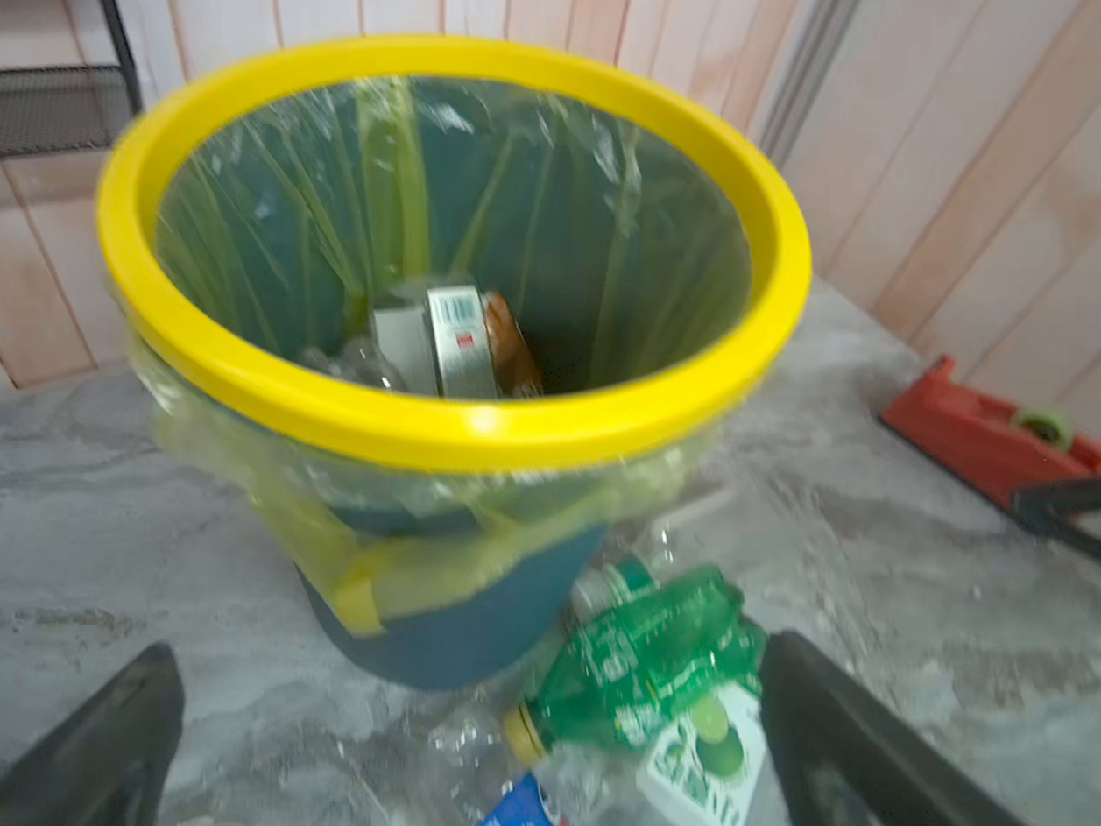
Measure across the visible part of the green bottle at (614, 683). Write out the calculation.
True size ≈ 15.4 cm
Opposite edges: (506, 736), (747, 620)
Apparent size = √((747 - 506)² + (736 - 620)²) = 267 px
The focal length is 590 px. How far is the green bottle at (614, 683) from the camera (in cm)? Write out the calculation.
Distance from the camera = focal length × true size / apparent size = 590 × 15.4 / 267 = 34.0 cm
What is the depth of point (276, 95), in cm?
30.3
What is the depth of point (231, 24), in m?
0.457
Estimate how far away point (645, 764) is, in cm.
33.0
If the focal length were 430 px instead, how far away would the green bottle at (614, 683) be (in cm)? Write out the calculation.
Distance from the camera = focal length × true size / apparent size = 430 × 15.4 / 267 = 24.8 cm
